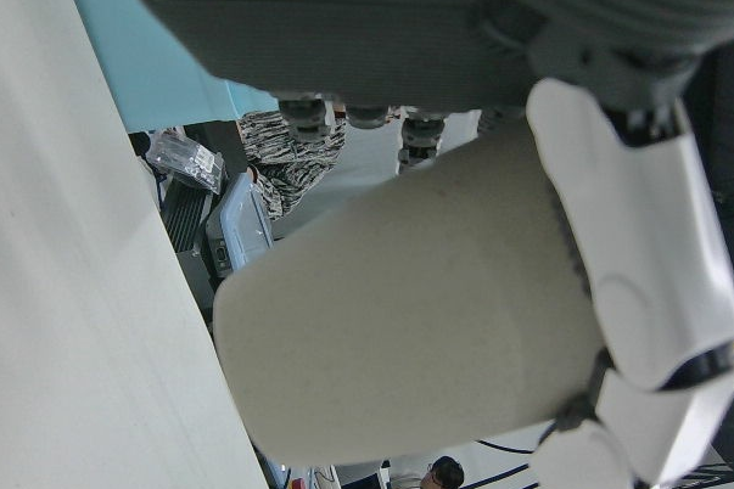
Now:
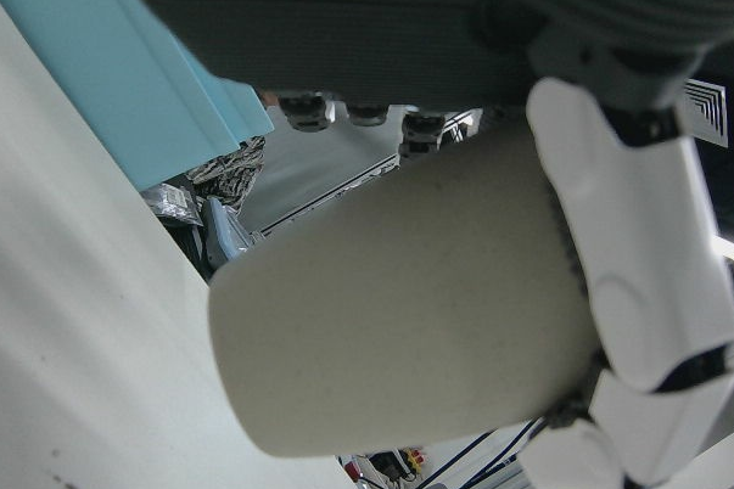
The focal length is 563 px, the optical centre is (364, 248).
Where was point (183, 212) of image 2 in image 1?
[205, 175]
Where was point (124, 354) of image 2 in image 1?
out of view
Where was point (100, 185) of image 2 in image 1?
[67, 108]
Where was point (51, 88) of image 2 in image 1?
[61, 3]
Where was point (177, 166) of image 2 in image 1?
[170, 117]
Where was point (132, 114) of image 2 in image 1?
[138, 54]
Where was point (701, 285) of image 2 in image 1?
moved
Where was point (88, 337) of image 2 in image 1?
out of view
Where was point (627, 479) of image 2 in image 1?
on the gripper
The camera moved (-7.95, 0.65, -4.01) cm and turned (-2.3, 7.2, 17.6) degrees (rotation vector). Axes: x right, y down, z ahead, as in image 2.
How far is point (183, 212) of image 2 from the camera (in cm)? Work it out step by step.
Same point in image 1: (205, 175)
Lens distortion: small
Without the rotation = (205, 175) rotated by (2.3, -7.2, -17.6) degrees = (106, 214)
Parallax in x = 106 - 183 = -77 px
Pixels from centre = 106 - 364 = -258 px
Depth = (focal length × move right - pixels from centre × move ahead) / parallax = (563 × (-7.95) - (-258) × (-4.01)) / (-77) = (-4475.85 - 1034.58) / (-77) = -5510.43 / (-77) = 71.6 cm
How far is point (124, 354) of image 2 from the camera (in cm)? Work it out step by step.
Same point in image 1: out of view, so can't triangulate
Depth ≈ 26.3 cm
